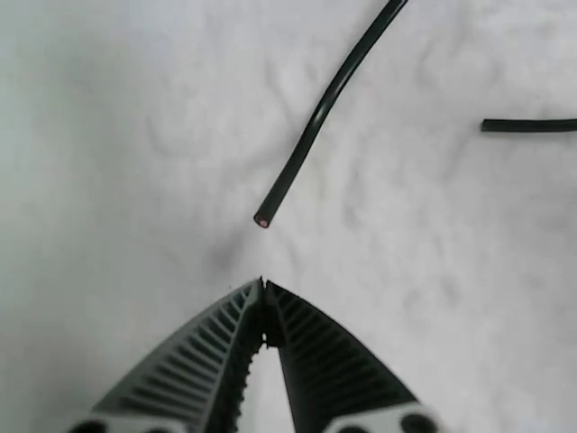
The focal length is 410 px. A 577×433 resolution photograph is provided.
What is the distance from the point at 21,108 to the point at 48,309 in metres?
0.078

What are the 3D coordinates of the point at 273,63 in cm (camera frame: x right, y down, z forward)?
(-0.2, -5.1, 14.3)

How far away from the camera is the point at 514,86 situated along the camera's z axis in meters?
0.132

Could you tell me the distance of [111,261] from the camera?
0.508 ft

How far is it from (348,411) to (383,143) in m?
0.088

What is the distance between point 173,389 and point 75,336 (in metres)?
0.095

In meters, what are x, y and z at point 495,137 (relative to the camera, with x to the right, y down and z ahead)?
(0.070, -0.024, 0.134)

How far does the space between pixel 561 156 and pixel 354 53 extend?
0.243 feet

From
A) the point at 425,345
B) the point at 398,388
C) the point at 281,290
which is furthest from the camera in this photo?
the point at 425,345

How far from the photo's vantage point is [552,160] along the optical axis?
0.132m

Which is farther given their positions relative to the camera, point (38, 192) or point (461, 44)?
point (38, 192)

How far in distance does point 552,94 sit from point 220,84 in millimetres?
109

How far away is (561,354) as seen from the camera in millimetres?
136

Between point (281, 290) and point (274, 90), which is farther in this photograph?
point (274, 90)

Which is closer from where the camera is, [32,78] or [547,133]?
[547,133]

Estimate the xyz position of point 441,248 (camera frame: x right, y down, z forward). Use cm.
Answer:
(5.4, 1.2, 13.8)

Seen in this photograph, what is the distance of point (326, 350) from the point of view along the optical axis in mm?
96

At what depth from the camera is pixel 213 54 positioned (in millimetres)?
145

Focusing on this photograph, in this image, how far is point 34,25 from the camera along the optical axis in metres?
0.156

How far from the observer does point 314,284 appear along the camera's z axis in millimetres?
144

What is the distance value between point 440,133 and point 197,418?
111 millimetres

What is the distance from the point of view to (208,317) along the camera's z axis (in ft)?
0.349

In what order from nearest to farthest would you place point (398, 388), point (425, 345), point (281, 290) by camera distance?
point (398, 388)
point (281, 290)
point (425, 345)
